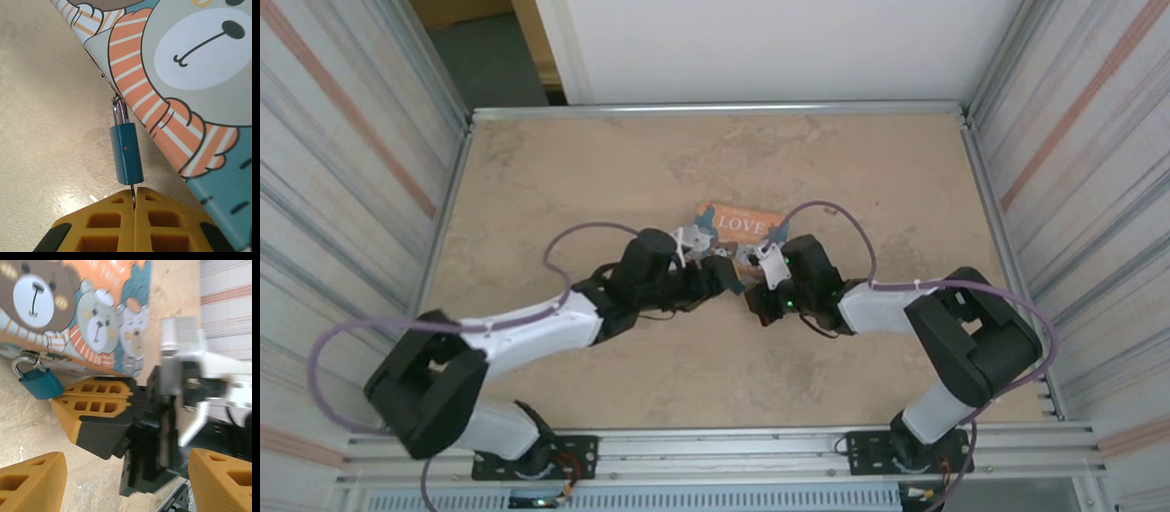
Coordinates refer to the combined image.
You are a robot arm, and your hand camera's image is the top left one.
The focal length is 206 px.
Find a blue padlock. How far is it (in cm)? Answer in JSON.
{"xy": [126, 153], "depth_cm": 8.5}
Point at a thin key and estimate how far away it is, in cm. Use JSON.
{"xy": [132, 191], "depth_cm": 8.8}
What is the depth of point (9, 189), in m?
0.143
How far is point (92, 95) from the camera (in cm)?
14.2
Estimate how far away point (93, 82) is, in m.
0.145
